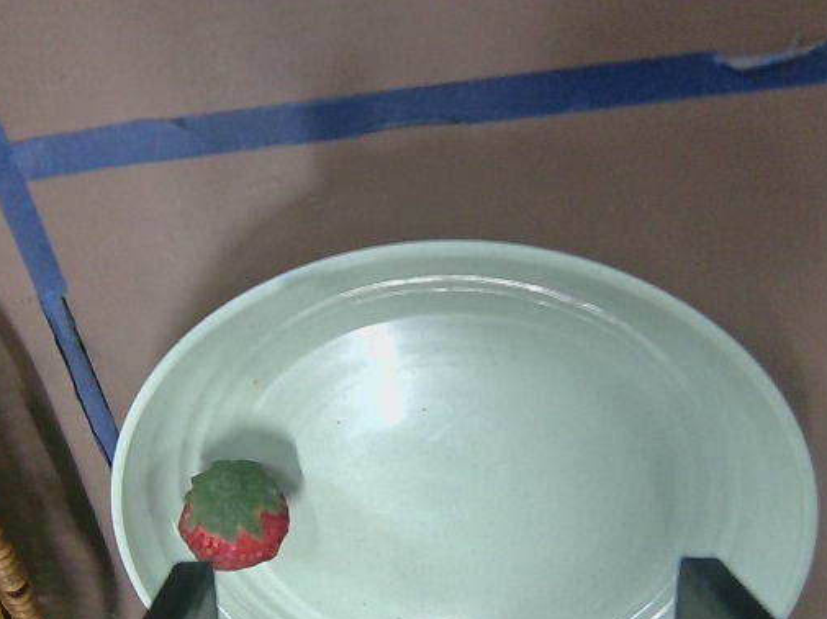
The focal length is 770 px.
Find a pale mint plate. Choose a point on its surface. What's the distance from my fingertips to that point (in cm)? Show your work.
Where the fingertips would meet: at (444, 575), depth ≈ 15.9 cm
Pale mint plate: at (501, 431), depth ≈ 21.6 cm
Forward = object depth - fingertip depth = 21.6 - 15.9 = 5.7 cm
Right of the fingertips ≈ 2.0 cm
Down from the fingertips ≈ -2.7 cm
Total distance = √(forward² + right² + down²) = √(5.7² + 2.0² + (-2.7)²) = 6.6 cm
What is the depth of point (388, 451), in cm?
22.4
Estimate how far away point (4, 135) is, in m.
0.189
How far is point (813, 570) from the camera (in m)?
0.244
